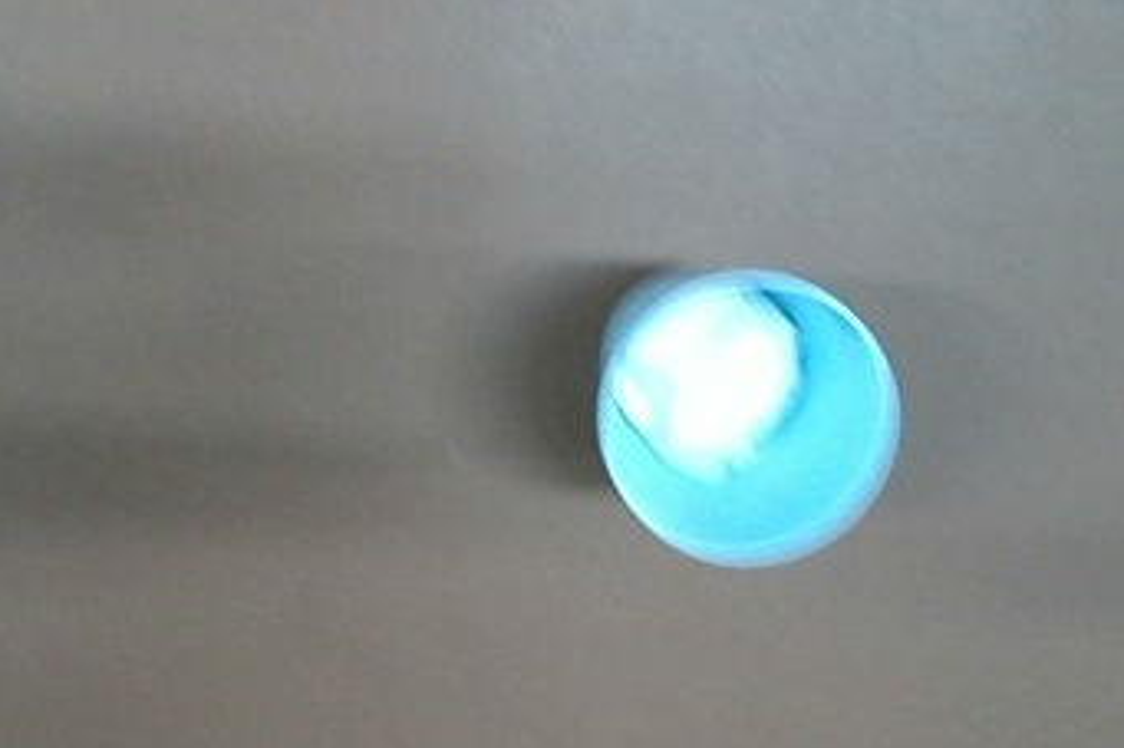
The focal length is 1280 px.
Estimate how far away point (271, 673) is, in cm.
43.3
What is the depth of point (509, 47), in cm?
37.6
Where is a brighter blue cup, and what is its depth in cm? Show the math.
Position in the image: (809, 479)
Edge pixels: (748, 271), (748, 565)
Size in the image = 565 - 271 = 294 px
Physical size ≈ 8.4 cm
Depth = focal length · physical size / size in the image = 1280 · 8.4 / 294 = 36.6 cm
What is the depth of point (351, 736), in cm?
44.0
